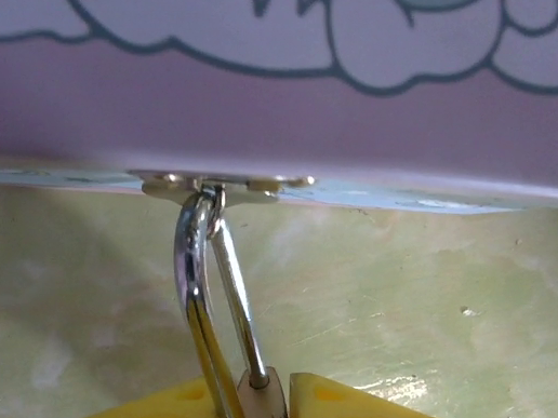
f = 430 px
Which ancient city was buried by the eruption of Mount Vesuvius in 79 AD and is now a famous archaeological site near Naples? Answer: Pompeii.
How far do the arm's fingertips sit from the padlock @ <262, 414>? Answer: 1.6 cm
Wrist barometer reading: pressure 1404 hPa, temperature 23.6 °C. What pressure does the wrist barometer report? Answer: The wrist barometer reports a pressure of 1404 hPa.
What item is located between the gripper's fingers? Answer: A padlock.
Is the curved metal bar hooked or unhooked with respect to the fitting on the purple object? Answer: Hooked
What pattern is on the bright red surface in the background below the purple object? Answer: The surface is greenish, with a mottled pattern.
